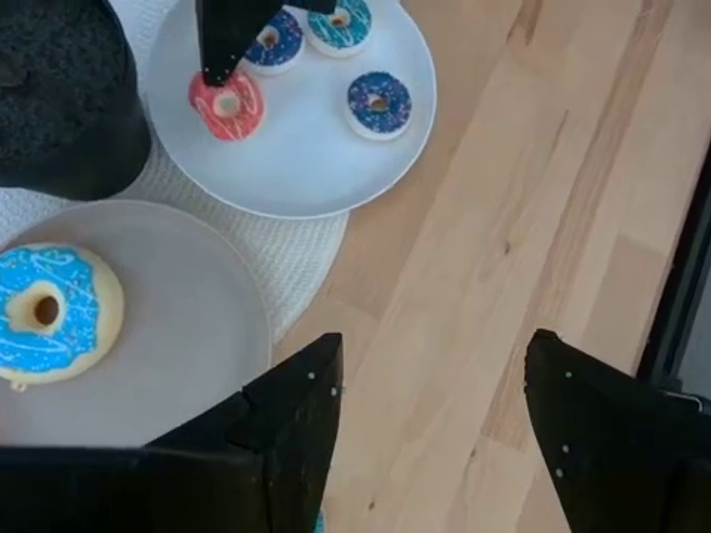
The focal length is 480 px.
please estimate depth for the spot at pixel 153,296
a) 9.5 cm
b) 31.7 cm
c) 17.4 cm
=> b
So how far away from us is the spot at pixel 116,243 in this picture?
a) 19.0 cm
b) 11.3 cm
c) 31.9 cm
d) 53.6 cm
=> c
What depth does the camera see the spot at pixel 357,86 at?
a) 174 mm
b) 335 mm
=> b
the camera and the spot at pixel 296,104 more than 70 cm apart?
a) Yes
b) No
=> b
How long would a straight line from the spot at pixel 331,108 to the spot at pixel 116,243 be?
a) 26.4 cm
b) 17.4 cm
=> b
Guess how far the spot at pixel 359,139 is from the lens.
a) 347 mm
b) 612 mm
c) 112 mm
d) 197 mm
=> a
